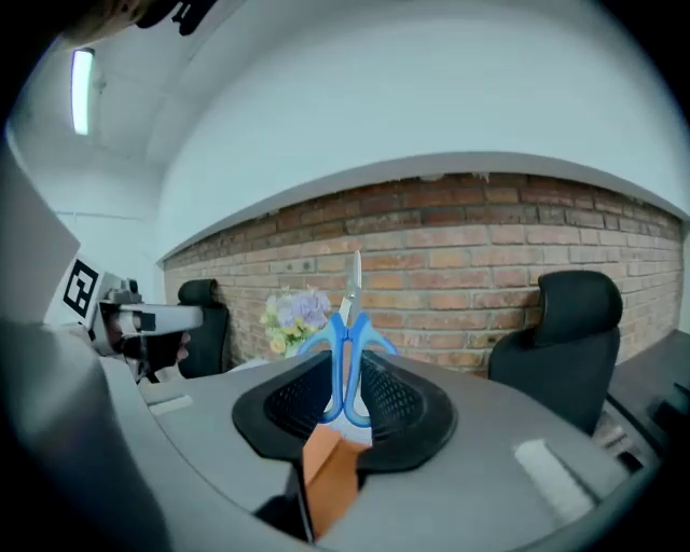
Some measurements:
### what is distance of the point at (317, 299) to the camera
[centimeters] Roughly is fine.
44

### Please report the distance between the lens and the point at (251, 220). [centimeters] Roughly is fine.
70

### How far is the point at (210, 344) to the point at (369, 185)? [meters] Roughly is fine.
1.14

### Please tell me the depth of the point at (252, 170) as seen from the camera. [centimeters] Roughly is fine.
50

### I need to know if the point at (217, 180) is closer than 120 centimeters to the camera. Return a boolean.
true

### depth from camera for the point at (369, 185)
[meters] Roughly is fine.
0.48

